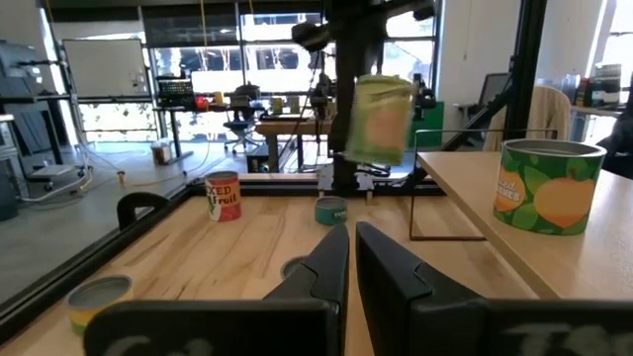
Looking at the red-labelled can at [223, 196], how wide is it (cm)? Around 6.1 cm
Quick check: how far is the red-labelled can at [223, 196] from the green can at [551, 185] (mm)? Around 523 mm
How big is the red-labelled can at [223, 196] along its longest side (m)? Around 0.096 m
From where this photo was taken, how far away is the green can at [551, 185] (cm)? Around 21.9 cm
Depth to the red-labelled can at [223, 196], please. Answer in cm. Around 61.1 cm
